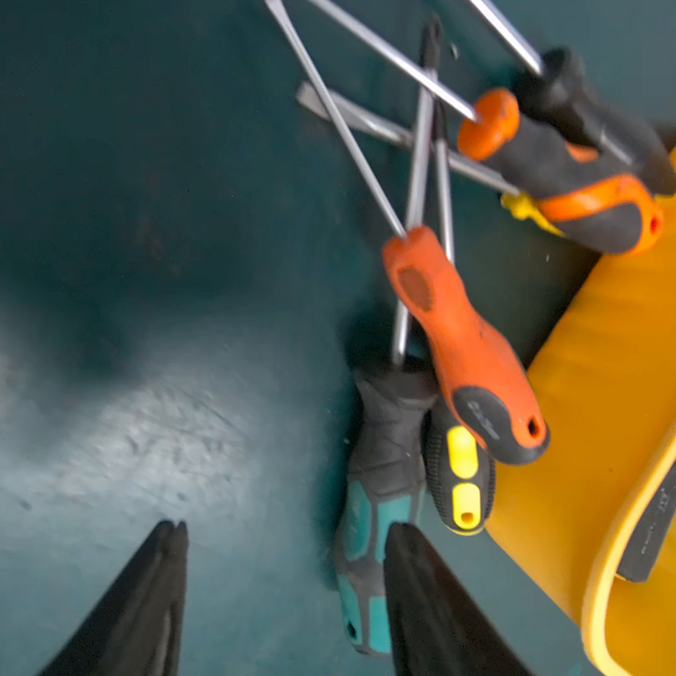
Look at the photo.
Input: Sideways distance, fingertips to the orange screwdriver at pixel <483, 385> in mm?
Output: 60 millimeters right.
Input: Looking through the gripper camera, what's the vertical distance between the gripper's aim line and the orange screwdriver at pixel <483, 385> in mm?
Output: 9 millimeters up.
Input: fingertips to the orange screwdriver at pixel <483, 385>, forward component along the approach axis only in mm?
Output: 45 millimeters.
